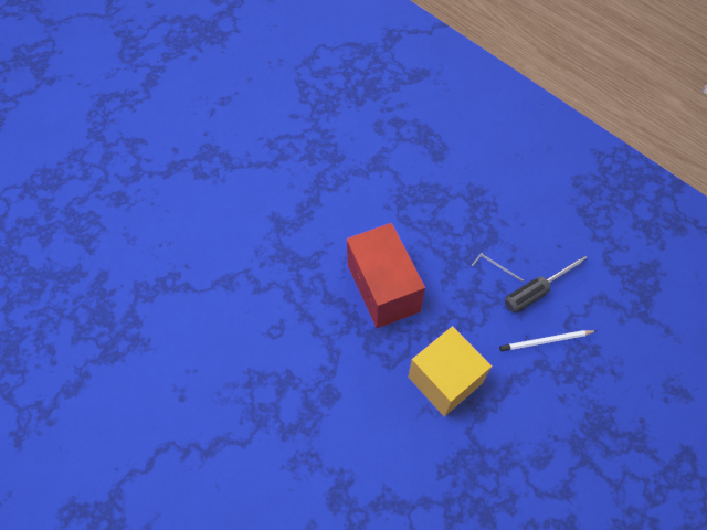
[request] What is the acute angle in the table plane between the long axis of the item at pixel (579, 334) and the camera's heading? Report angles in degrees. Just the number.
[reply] 80
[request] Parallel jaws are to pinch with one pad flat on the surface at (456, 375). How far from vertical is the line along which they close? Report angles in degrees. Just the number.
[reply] 0
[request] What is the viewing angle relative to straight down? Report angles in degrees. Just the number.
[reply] 29
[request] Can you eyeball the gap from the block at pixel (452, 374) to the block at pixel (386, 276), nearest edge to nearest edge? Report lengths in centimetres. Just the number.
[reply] 5.1
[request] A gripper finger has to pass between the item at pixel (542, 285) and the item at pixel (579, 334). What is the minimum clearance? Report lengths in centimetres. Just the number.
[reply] 3.5
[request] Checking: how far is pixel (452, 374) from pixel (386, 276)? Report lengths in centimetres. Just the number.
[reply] 13.1
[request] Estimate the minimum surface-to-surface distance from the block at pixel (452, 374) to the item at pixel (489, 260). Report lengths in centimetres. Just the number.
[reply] 11.2
